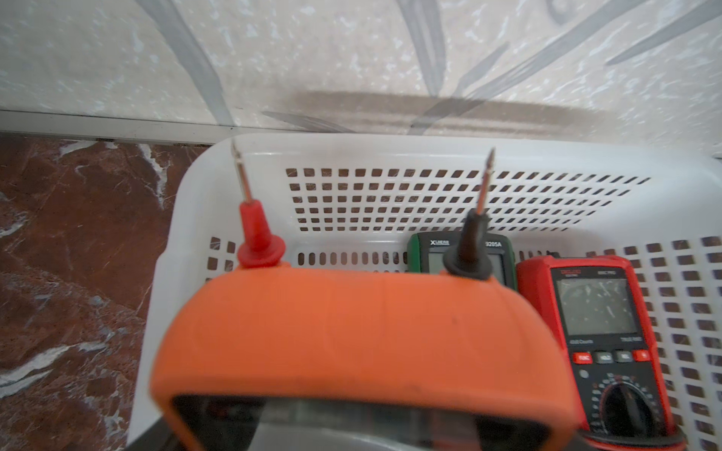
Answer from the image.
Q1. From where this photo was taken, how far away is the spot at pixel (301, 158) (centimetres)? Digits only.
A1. 14.4

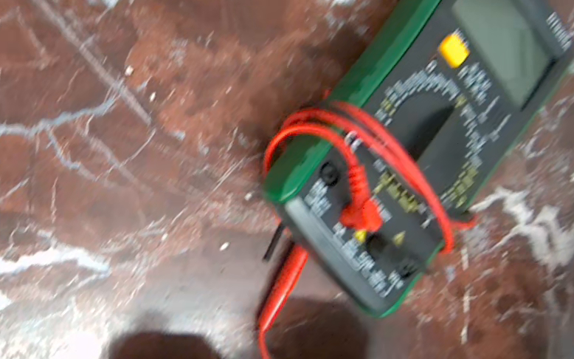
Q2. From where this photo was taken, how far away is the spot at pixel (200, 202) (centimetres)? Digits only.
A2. 23.7

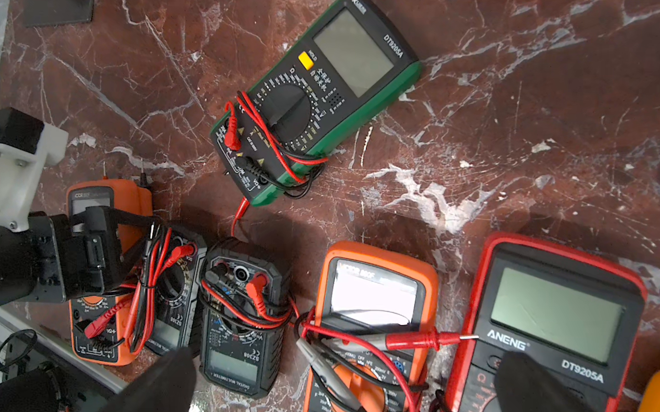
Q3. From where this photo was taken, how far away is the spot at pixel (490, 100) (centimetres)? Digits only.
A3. 23.0

